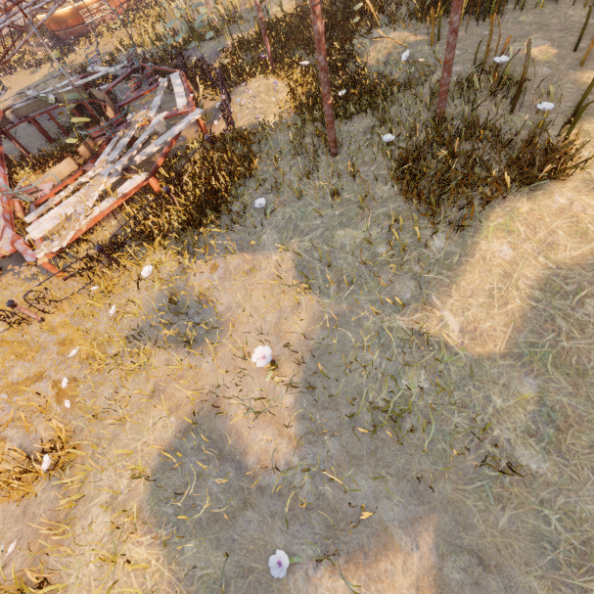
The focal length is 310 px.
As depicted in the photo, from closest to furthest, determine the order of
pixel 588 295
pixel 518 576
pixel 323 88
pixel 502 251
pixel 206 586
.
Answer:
pixel 518 576, pixel 206 586, pixel 588 295, pixel 502 251, pixel 323 88

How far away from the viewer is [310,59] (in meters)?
11.7

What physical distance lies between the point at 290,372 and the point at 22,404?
5219 mm

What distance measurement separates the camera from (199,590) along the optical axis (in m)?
3.62

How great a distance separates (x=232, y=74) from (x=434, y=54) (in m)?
7.43

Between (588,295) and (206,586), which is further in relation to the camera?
(588,295)

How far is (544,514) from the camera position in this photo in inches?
125

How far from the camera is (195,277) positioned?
614cm

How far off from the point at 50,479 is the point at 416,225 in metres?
7.00

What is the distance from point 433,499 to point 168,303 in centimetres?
519

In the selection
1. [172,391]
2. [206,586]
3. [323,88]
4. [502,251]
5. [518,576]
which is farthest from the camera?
[323,88]

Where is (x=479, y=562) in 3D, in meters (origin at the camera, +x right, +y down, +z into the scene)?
(1.83, 2.65, 3.14)

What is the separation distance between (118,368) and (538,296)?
21.9 feet

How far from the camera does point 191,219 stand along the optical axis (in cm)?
687

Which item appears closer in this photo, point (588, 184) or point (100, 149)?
point (588, 184)

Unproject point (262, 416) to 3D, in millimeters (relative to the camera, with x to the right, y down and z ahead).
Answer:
(-509, 1767, 4617)

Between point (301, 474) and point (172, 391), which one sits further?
point (172, 391)

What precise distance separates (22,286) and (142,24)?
19.2 m

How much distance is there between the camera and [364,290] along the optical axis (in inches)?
196

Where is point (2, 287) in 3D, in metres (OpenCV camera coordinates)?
(-7.13, -0.24, 7.47)

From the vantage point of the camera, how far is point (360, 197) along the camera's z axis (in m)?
5.51

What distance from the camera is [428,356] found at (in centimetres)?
391

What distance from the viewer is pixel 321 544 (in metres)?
3.62
